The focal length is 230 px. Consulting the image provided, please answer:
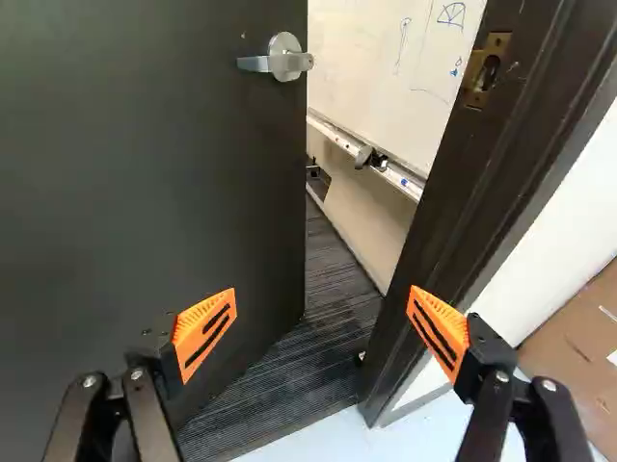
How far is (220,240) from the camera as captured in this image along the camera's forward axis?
53.8 centimetres

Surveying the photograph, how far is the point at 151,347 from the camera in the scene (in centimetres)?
11.1

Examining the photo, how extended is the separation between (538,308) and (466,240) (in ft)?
1.959

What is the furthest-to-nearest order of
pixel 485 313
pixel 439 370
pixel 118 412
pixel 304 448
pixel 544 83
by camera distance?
pixel 304 448
pixel 439 370
pixel 485 313
pixel 544 83
pixel 118 412

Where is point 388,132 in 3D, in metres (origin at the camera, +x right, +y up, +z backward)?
(0.265, 0.403, -0.845)

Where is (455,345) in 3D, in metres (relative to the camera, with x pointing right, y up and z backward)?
(0.074, -0.056, -0.121)

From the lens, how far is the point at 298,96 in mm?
527

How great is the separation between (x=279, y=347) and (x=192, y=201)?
30.44 inches

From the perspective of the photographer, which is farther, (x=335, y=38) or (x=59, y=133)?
(x=335, y=38)

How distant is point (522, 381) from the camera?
0.345 feet

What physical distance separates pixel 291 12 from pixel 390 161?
22.56 inches

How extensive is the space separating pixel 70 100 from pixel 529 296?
2.979 feet

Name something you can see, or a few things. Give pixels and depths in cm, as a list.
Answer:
- silver handle (282, 60): 39.6 cm
- tray (396, 177): 80.7 cm
- whiteboard (386, 58): 77.6 cm

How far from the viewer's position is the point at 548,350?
0.837 m

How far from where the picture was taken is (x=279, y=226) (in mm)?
679

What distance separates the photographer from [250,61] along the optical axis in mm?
387

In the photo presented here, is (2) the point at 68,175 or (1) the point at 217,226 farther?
(1) the point at 217,226

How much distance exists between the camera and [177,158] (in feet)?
1.297
